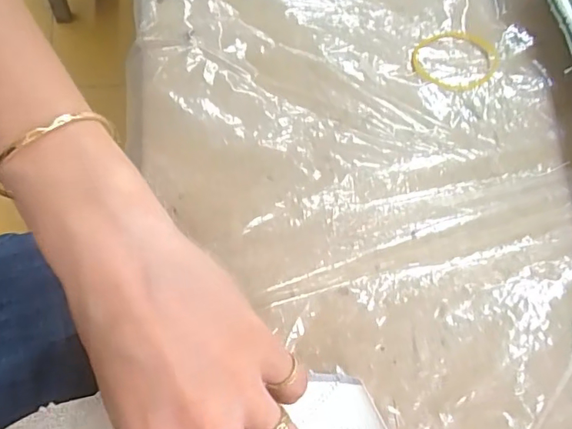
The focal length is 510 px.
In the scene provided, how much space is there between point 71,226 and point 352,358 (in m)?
0.148

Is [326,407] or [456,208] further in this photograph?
[456,208]

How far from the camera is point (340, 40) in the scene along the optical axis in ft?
1.001

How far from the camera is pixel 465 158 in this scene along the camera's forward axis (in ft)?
0.948

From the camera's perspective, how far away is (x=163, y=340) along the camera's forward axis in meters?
0.184

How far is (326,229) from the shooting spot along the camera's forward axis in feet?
0.898

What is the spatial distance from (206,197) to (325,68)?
0.343 ft

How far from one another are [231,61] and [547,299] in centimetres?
21.3

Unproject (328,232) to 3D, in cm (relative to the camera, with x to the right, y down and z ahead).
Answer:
(2.3, 1.0, 27.3)

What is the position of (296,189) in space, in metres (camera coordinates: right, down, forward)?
(0.006, -0.013, 0.277)

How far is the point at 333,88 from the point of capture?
11.80 inches

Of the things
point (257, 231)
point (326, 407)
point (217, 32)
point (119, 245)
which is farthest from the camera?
point (217, 32)

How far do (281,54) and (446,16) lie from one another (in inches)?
4.10

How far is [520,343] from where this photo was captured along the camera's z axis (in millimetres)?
253

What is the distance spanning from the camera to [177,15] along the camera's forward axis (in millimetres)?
301

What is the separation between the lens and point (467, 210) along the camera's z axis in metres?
0.278

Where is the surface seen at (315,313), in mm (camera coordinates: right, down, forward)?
(15, 51, 264)

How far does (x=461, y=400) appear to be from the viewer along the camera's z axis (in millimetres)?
252

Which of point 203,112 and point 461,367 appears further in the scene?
point 203,112

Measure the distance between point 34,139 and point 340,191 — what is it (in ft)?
0.497

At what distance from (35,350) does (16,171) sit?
210 mm

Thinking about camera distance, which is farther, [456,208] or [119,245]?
[456,208]

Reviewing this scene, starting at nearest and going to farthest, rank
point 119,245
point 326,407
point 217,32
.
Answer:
point 119,245 → point 326,407 → point 217,32
